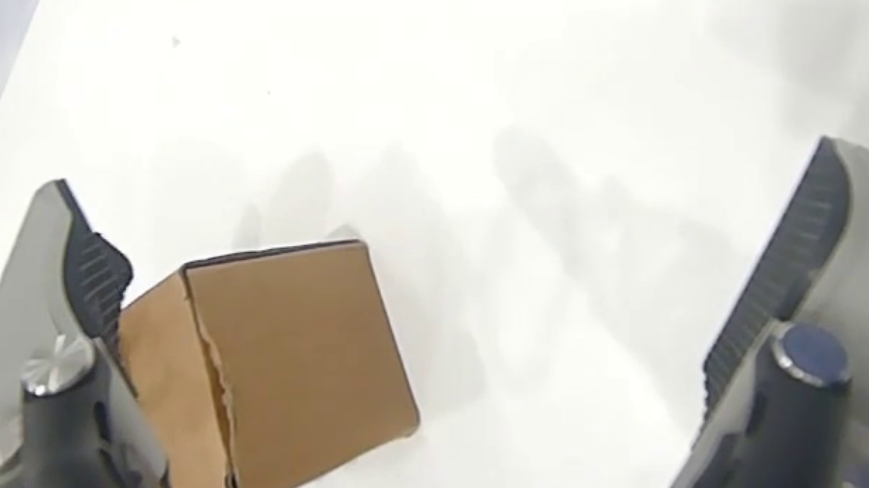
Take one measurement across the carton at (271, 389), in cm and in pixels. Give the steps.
Actual span ≈ 8.3 cm
Edge pixels: (229, 255), (301, 485)
Apparent span = √((301 − 229)² + (485 − 255)²) = 241 px
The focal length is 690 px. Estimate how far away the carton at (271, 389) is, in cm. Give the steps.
Depth = focal length × actual span / apparent span = 690 × 8.3 / 241 = 23.8 cm
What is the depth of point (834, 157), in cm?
8.9
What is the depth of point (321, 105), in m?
0.31
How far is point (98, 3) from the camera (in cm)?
50.1
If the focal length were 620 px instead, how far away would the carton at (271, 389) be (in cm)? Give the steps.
Depth = focal length × actual span / apparent span = 620 × 8.3 / 241 = 21.4 cm
